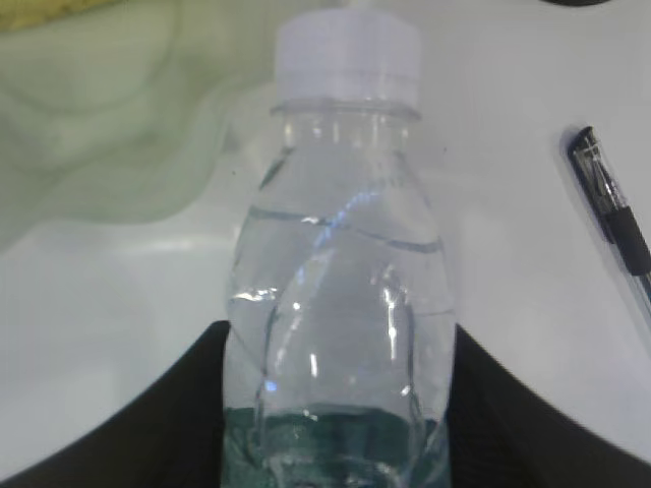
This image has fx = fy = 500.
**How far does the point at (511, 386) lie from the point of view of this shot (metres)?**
0.089

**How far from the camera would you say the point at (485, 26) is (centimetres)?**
22.6

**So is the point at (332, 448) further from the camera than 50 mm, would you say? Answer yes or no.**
yes

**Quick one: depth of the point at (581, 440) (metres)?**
0.073

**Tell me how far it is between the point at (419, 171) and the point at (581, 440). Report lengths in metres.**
0.159

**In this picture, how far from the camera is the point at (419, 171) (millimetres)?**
221

